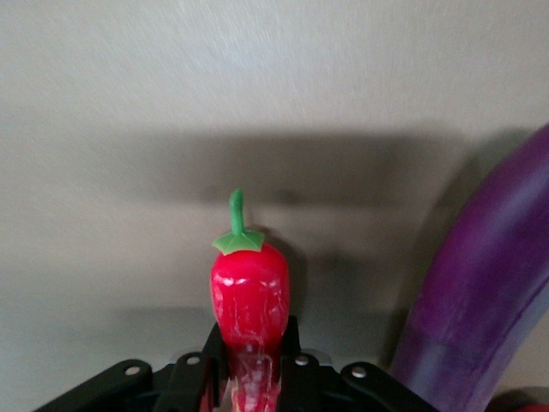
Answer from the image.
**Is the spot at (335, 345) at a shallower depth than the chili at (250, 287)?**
No.

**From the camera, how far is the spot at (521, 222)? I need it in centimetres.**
10.2 centimetres.

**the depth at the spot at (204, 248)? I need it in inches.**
5.7 inches.

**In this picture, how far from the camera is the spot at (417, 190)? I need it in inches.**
5.4 inches.

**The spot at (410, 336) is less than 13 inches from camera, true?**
Yes.

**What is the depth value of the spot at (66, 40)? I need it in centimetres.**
12.0 centimetres.

